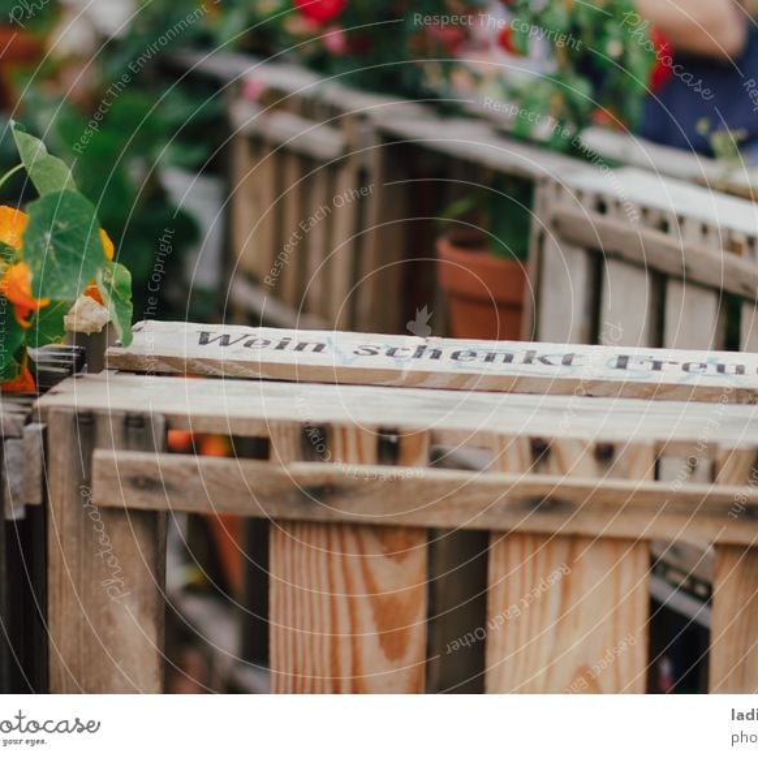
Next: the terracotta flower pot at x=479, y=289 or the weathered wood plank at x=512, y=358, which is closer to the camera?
the weathered wood plank
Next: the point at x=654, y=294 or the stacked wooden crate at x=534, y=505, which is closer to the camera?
the stacked wooden crate at x=534, y=505
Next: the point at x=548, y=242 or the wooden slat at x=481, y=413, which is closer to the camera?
the wooden slat at x=481, y=413
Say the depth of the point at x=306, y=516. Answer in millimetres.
1261 mm
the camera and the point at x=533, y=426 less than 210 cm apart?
yes
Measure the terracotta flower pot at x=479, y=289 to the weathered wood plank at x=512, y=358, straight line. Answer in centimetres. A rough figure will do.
86 cm
